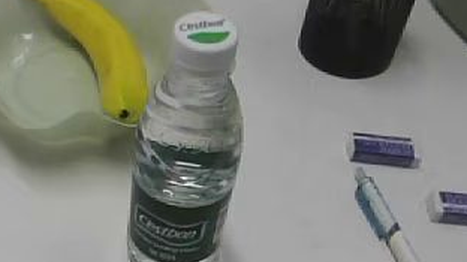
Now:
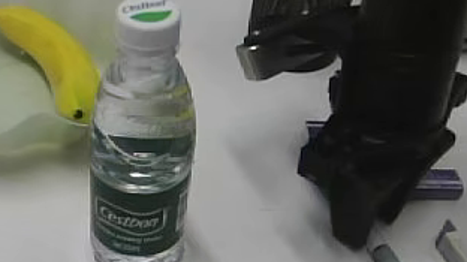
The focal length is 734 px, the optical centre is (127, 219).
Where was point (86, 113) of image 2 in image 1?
[131, 113]
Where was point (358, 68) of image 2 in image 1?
moved
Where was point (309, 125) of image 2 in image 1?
[355, 136]
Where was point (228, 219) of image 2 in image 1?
[265, 229]
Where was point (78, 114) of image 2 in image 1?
[124, 114]
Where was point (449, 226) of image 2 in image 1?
out of view
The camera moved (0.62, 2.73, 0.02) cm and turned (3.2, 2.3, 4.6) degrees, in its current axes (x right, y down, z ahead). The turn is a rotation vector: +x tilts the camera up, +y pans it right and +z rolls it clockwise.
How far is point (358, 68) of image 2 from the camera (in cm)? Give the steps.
Same point in image 1: it moved, so can't triangulate
Depth ~ 41.5 cm
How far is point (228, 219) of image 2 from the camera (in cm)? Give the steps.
Same point in image 1: (265, 229)
Lens distortion: small
Without the rotation = (265, 229) rotated by (-3.2, -2.3, -4.6) degrees = (237, 260)
Parallax in y = 260 - 219 = 41 px
Pixels from centre = 260 - 219 = 41 px
Depth = (focal length * move down - pixels from centre * move ahead) / parallax = (734 * 2.73 - 41 * 0.02) / 41 = (2003.82 - 0.82) / 41 = 2003 / 41 = 48.9 cm
